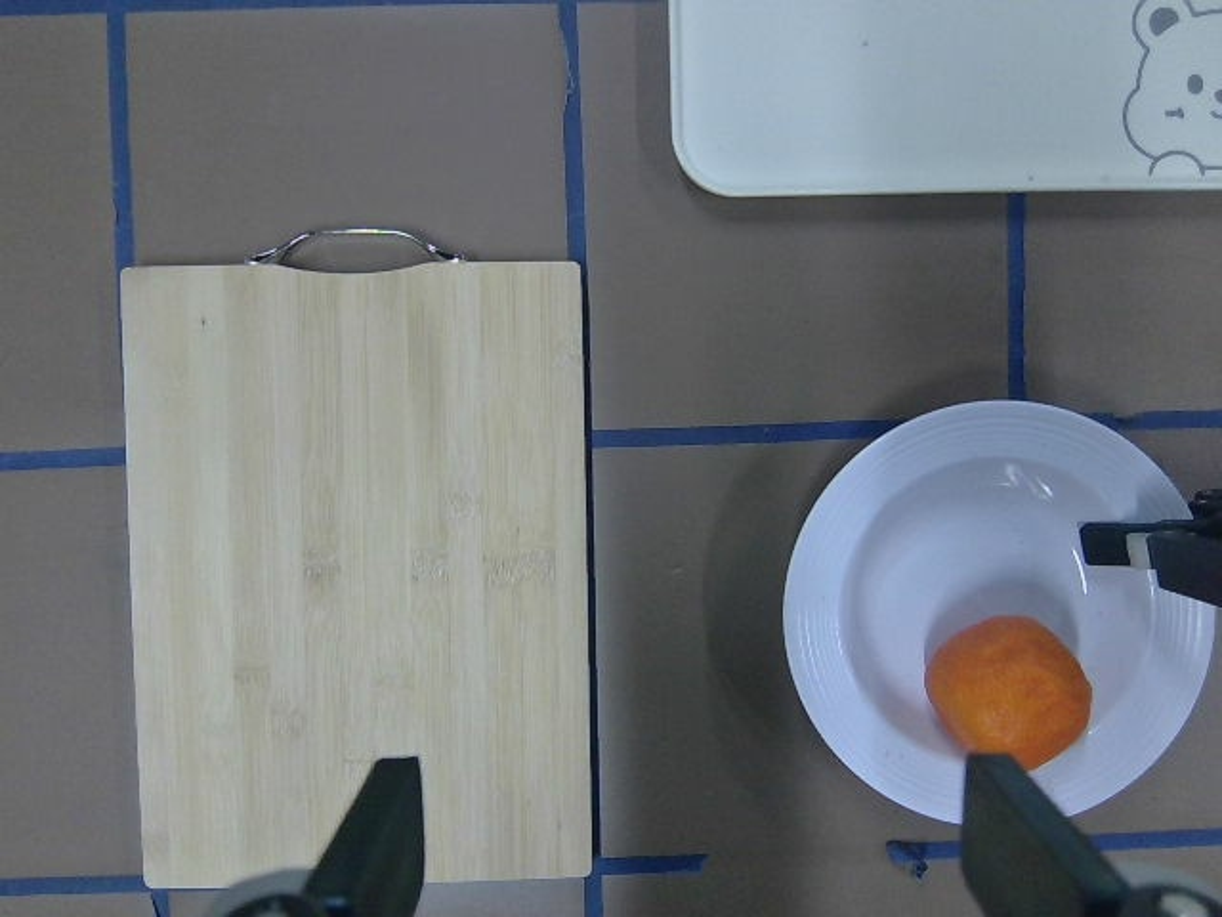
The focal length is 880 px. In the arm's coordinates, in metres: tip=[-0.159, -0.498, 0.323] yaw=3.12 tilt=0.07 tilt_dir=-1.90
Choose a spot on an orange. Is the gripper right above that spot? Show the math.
Orange: pixel (1007, 688)
Where the gripper would land: (626, 544)
Offset right in the image ≈ 0.185 m
Offset up in the image ≈ -0.066 m
Image right, in the arm's axes = (cos(yaw), sin(yaw)) = (cos(3.12), sin(3.12)) = (-1.000, 0.022)
Image up, in the arm's axes = (-sin(yaw), cos(yaw)) = (-0.022, -1.000)
Move = offset right * image right + offset up * image up = 0.185 * (-1.000, 0.022) + (-0.066) * (-0.022, -1.000) = (-0.184, 0.070) m
New position = tip + move = (-0.159, -0.498) + (-0.184, 0.070) = (-0.343, -0.428) m
Distance to move = sqrt((-0.184)^2 + 0.070^2) = 0.197 m
Lined up (within 0.02 m)? 0.197 >= 0.02, so no
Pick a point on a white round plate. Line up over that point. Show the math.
White round plate: pixel (944, 530)
Where the gripper would land: (626, 544)
Offset right in the image ≈ 0.173 m
Offset up in the image ≈ 0.007 m
Image right, in the arm's axes = (cos(yaw), sin(yaw)) = (cos(3.12), sin(3.12)) = (-1.000, 0.022)
Image up, in the arm's axes = (-sin(yaw), cos(yaw)) = (-0.022, -1.000)
Move = offset right * image right + offset up * image up = 0.173 * (-1.000, 0.022) + 0.007 * (-0.022, -1.000) = (-0.173, -0.003) m
New position = tip + move = (-0.159, -0.498) + (-0.173, -0.003) = (-0.332, -0.501) m
Distance to move = sqrt((-0.173)^2 + (-0.003)^2) = 0.173 m
Lined up before the move (within 0.02 m)? 0.173 >= 0.02, so no
